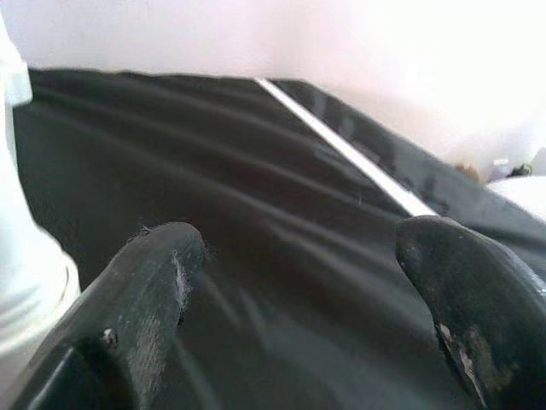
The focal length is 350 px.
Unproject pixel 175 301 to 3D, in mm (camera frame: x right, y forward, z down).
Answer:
(-22, 76, 22)

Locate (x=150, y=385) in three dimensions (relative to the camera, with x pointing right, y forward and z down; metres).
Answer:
(-0.023, 0.065, 0.035)

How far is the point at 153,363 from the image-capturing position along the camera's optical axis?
0.066 m

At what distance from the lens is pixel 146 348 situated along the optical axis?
0.064 meters

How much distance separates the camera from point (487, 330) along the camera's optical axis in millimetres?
64

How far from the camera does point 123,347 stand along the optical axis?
58mm

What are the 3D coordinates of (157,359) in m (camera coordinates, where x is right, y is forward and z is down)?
(-0.023, 0.068, 0.031)

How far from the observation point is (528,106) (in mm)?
865

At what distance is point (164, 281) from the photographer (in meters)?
0.072

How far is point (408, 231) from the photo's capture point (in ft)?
0.308

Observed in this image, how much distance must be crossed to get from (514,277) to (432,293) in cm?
2.1

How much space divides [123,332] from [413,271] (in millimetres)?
70

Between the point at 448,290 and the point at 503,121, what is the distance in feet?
3.228

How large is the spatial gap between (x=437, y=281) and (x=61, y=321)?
0.253 ft

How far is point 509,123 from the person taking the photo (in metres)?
0.871

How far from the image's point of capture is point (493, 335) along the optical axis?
0.205 ft

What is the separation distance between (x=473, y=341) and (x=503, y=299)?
0.037ft
